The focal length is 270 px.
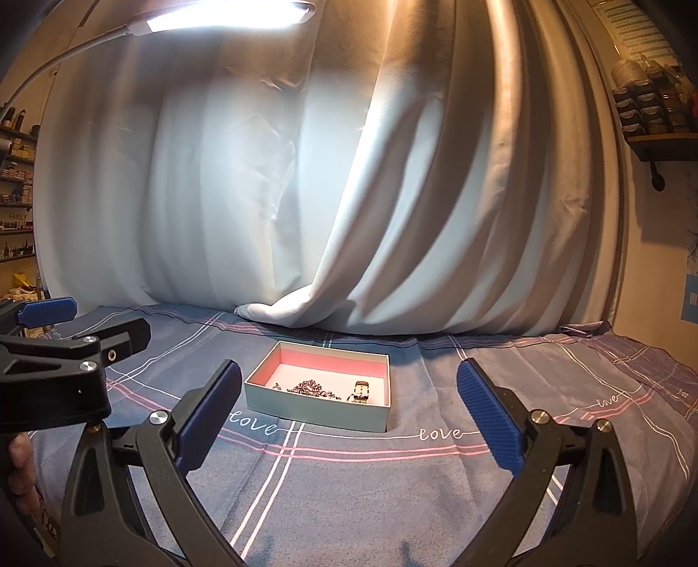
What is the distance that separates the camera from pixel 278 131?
0.532 meters

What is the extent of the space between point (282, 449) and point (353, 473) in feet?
0.301

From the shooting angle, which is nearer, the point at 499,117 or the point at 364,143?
the point at 364,143

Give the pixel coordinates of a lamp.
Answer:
(227, 13)

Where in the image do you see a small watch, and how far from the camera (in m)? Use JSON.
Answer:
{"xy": [361, 391], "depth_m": 0.340}

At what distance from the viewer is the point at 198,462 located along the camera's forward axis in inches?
2.36

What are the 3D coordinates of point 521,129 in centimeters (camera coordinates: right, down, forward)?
(38.4, -33.9, 43.3)

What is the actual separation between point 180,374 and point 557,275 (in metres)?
0.925

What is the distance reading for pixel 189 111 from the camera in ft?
1.409

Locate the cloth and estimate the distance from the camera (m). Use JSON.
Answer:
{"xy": [287, 312], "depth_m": 0.540}

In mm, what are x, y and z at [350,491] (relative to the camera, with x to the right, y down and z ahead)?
(3, 217, 217)

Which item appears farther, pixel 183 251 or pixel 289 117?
pixel 183 251

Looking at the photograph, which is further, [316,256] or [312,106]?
[316,256]

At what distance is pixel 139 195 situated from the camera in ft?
1.733

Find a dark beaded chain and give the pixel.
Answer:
(312, 387)

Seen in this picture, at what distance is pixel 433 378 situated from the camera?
447mm

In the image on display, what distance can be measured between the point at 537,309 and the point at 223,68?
100.6 cm

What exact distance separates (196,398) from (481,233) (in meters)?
0.547

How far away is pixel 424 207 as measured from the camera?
0.479 metres

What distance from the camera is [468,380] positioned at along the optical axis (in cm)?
9.8

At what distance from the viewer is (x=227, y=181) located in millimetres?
519
